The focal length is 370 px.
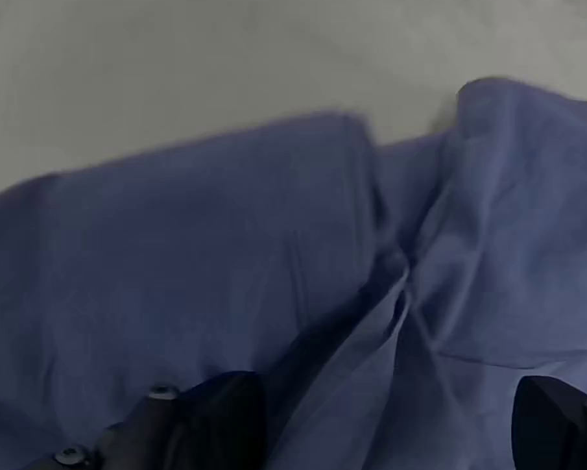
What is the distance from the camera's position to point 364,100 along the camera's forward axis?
0.594ft

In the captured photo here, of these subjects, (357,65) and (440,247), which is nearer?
(440,247)

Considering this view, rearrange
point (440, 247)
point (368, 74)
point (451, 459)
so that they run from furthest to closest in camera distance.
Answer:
point (368, 74) → point (440, 247) → point (451, 459)

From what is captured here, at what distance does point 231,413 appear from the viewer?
97mm

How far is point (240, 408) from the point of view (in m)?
0.103

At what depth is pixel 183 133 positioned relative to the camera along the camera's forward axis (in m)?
0.160

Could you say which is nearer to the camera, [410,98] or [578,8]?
[410,98]

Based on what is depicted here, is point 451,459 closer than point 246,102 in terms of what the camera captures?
Yes

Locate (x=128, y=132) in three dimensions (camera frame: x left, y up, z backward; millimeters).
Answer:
(77, 44, -157)

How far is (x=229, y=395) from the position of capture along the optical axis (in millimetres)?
101

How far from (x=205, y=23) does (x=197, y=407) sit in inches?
7.66

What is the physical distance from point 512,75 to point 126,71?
0.807 ft

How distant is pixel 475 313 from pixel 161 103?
17.0 centimetres

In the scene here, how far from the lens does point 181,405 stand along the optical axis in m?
0.089

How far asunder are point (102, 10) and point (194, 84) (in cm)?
10.0

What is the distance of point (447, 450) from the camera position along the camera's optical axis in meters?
0.113

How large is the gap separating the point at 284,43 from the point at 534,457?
22.0 centimetres

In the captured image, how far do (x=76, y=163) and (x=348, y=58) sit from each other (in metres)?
0.151

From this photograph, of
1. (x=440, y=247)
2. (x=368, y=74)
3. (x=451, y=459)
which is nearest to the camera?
(x=451, y=459)

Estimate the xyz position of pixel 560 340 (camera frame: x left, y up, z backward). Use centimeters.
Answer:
(-11.6, -5.1, -13.1)

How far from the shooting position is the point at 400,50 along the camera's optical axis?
0.203m

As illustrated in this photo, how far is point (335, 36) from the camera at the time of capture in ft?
0.656

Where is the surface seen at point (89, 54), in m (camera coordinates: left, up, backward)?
(0.119, 0.093, -0.173)
